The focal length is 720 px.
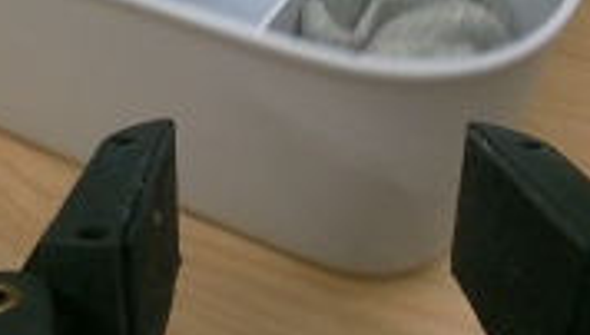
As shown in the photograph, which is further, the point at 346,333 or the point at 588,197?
the point at 346,333

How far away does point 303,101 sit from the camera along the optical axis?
13.6 centimetres

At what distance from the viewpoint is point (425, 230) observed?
16.5 centimetres

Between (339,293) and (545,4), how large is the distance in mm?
90

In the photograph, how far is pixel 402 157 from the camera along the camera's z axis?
14.2 cm

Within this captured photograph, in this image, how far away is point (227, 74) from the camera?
0.461 ft

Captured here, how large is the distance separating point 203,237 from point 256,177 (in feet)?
0.124

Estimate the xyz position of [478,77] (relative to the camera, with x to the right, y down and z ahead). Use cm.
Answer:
(3.1, -1.5, 12.5)

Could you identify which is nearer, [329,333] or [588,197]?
[588,197]

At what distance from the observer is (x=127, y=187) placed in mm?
82

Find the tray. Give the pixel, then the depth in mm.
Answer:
(58, 8), 148 mm

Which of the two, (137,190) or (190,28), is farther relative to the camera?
(190,28)

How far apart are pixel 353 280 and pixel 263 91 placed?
6.9 centimetres

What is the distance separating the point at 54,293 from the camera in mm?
72

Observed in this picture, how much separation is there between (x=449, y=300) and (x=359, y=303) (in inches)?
0.89

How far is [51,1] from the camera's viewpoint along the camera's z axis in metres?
0.148

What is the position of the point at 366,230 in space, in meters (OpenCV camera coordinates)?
(0.016, 0.014, 0.164)

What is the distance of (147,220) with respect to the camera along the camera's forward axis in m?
0.080
